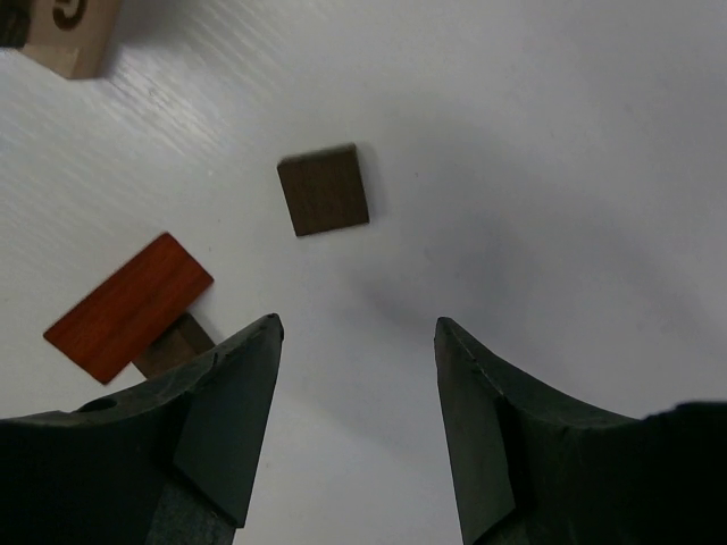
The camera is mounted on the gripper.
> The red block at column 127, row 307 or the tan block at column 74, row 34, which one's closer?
The tan block
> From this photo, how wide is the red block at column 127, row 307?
3.0 centimetres
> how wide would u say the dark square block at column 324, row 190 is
3.0 centimetres
